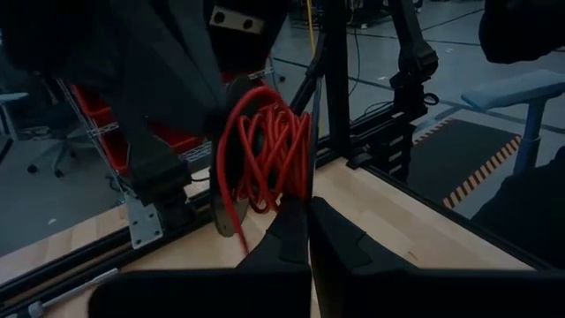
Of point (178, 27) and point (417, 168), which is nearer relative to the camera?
point (178, 27)

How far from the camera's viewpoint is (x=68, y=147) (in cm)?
256.9

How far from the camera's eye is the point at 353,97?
9.262ft

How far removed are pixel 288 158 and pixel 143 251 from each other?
1.486 feet

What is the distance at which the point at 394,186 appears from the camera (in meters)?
0.517

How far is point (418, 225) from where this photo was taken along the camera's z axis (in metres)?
0.434

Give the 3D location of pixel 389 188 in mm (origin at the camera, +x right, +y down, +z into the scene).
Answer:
(190, 49, 513)

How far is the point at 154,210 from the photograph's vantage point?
0.524m

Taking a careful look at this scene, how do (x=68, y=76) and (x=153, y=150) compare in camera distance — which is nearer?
(x=68, y=76)

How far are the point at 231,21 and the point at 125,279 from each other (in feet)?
0.553

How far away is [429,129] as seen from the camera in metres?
2.065

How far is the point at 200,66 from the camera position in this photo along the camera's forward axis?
85 mm

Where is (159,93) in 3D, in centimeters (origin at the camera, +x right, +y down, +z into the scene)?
(-3.9, -2.2, 9.0)

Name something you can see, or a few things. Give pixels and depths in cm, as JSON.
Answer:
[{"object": "desk", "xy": [415, 220], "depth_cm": 44.3}]

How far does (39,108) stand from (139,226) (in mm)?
2506

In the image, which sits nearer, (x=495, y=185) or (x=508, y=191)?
(x=508, y=191)

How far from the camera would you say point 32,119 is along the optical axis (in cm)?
222.0

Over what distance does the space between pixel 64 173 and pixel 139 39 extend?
295.2cm
